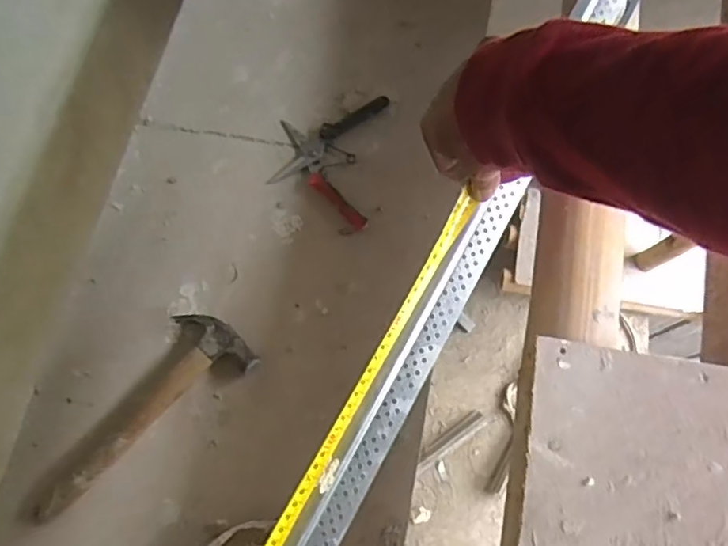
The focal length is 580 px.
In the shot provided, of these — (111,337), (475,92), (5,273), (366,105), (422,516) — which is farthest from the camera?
(422,516)

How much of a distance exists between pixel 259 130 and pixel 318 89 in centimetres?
9.1

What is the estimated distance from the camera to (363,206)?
679 millimetres

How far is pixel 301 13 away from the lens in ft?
2.525

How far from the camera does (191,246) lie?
2.228 ft

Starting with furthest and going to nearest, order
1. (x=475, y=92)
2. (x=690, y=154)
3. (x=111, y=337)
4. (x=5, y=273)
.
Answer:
(x=5, y=273) > (x=111, y=337) > (x=475, y=92) > (x=690, y=154)

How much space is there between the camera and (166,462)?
1.988 feet

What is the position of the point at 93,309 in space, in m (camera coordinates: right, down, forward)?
(-0.302, 0.041, 0.655)

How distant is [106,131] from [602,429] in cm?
90.1

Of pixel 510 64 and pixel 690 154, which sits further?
pixel 510 64

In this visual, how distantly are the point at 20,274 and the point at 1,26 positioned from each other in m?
0.322

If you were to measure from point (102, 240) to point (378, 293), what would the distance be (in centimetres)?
32.9

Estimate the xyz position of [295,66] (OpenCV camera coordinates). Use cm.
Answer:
(-8.8, -26.6, 74.9)

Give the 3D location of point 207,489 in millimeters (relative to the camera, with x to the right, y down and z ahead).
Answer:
(-162, 225, 606)

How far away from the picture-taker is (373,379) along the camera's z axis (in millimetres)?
437

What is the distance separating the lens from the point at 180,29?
0.793 m

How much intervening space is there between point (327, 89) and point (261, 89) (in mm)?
85

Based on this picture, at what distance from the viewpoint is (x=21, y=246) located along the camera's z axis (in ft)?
2.676

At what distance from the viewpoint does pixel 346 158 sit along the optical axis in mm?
700

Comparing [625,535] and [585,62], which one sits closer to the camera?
[585,62]

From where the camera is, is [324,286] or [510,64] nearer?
[510,64]

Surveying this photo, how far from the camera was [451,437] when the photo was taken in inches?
74.63

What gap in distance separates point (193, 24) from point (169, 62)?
68 millimetres
